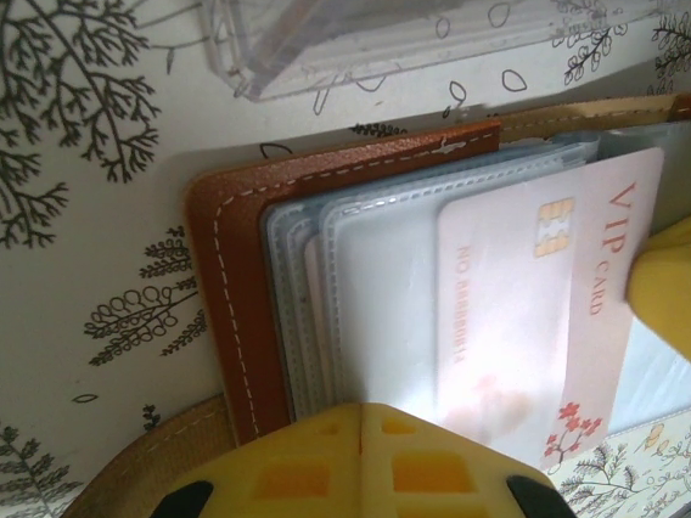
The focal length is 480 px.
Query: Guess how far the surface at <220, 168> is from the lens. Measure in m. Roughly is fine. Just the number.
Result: 0.07
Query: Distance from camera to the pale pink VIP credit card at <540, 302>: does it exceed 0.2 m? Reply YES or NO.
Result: NO
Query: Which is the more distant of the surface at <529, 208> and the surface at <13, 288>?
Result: surface at <529, 208>
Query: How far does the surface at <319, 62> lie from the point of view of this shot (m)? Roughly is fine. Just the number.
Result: 0.07
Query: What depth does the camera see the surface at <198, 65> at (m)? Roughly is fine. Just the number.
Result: 0.06
